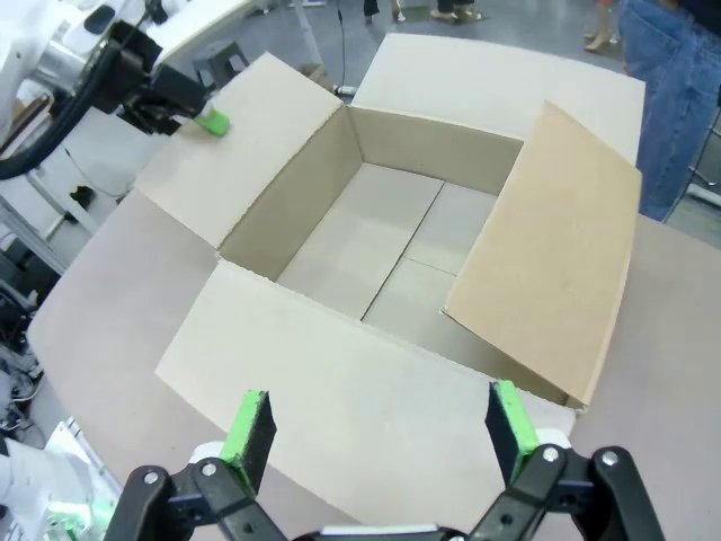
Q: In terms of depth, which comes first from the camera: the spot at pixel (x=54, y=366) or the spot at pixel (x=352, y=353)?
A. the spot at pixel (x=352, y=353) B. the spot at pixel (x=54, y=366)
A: A. the spot at pixel (x=352, y=353)
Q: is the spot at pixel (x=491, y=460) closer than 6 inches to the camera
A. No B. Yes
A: A. No
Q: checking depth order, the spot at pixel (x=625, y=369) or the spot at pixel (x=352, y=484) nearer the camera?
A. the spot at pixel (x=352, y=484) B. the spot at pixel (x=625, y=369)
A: A. the spot at pixel (x=352, y=484)
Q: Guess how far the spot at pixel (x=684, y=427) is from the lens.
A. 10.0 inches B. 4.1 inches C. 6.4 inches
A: A. 10.0 inches
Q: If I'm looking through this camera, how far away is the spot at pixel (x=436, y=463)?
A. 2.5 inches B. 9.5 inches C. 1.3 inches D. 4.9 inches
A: B. 9.5 inches
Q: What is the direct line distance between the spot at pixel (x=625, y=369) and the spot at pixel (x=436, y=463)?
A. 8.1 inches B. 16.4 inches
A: A. 8.1 inches
